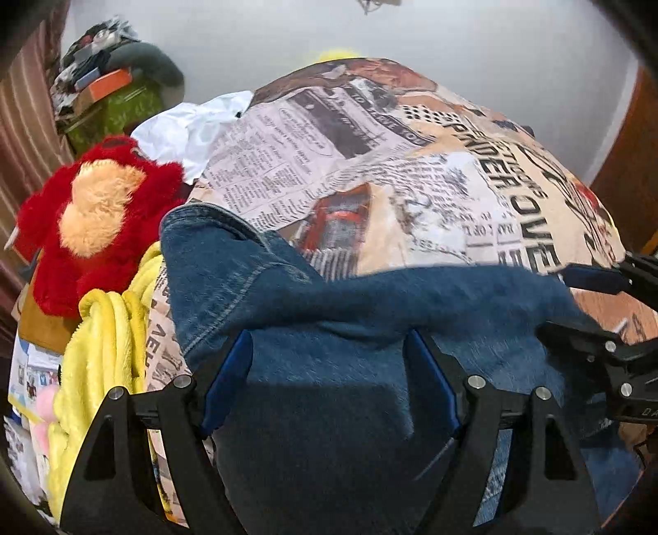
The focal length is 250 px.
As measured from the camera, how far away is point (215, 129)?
13.12 inches

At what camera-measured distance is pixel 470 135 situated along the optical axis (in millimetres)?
320

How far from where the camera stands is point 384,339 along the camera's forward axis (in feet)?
0.363

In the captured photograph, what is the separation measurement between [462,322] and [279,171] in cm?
25.9

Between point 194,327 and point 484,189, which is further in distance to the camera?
point 484,189

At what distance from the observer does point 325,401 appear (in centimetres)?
9.9

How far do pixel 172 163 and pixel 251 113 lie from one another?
0.146 metres

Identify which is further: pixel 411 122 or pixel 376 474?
pixel 411 122

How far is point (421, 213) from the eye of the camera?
0.220 m

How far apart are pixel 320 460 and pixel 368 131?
0.395 m

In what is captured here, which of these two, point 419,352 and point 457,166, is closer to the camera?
point 419,352

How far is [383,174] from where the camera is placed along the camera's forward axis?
0.257 m

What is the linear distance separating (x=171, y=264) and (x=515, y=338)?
0.658 ft

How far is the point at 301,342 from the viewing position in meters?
0.111

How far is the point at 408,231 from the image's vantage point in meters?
0.214

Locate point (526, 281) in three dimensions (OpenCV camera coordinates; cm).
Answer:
(10.8, 0.9, 10.9)

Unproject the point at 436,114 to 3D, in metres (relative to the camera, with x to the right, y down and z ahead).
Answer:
(0.187, -0.263, 0.358)

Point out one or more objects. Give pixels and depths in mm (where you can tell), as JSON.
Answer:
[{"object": "red plush toy", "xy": [95, 218]}, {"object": "newspaper-print bedspread", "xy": [411, 185], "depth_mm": 240}]
